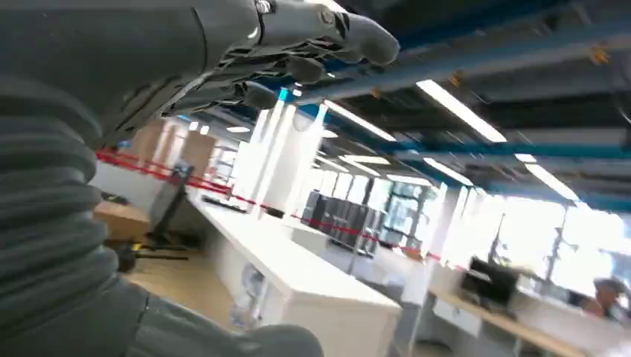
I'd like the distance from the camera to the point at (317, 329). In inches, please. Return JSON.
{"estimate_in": 17.7}
